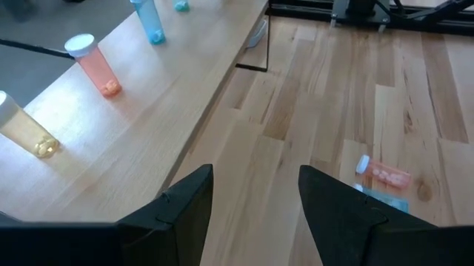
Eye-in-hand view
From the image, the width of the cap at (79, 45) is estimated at 2.6 centimetres.
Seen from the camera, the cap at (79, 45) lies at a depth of 21.6 centimetres.
